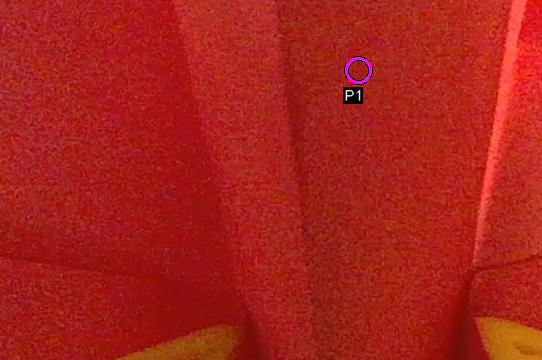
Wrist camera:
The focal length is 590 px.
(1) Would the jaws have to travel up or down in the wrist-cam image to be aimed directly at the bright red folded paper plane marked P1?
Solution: up
